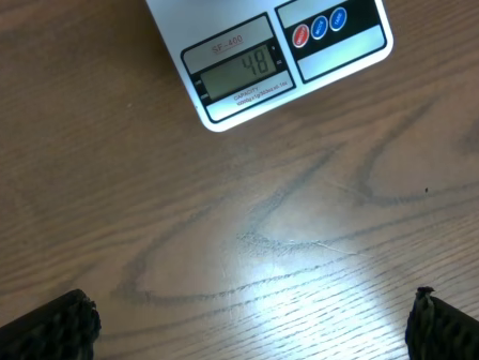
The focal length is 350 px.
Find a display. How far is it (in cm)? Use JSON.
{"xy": [249, 68], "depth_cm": 24.9}
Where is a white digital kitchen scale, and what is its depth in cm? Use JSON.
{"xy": [259, 49], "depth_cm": 24.6}
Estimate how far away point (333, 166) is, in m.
0.277
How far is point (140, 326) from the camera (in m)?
0.293
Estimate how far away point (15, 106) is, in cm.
26.9
